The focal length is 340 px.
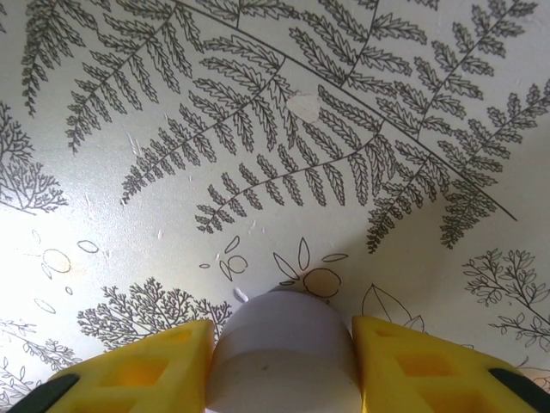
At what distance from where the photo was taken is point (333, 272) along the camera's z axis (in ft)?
0.305

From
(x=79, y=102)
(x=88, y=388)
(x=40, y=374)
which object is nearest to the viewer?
(x=88, y=388)

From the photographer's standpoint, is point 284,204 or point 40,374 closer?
point 284,204

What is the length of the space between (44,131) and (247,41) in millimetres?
57

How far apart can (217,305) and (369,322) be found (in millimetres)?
46

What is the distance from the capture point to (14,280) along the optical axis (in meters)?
0.110

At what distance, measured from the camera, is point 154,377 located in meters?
0.072

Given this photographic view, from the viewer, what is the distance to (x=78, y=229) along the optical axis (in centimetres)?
9.7

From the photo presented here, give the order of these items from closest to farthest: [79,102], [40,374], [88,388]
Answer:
1. [88,388]
2. [79,102]
3. [40,374]

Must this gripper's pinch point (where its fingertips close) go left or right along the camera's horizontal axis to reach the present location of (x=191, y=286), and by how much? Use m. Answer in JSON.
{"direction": "left", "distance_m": 0.027}

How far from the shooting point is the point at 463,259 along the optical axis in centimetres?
8.6

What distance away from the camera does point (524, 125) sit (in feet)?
0.231

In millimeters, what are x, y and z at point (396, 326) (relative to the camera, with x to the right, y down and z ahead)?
(29, 29, 82)

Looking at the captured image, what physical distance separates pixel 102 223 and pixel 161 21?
2.23 inches

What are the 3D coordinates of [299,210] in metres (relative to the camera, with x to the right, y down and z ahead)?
(0.006, 0.001, 0.086)

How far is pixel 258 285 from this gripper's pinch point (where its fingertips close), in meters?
0.015

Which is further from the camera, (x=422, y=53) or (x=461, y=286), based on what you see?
(x=461, y=286)

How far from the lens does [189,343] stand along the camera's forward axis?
0.248 feet

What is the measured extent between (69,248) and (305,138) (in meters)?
0.079

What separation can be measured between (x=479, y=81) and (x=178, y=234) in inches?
3.18

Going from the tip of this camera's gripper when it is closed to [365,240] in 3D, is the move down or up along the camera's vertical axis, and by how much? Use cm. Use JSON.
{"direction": "up", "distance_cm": 2.7}

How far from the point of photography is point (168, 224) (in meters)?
0.092

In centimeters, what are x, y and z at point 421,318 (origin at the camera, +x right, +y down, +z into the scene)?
(4.2, 3.3, 9.7)

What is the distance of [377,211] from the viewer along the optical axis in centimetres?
8.3

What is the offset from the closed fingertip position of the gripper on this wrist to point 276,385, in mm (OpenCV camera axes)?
(-1, 6, -16)

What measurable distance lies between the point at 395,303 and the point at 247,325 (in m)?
0.043
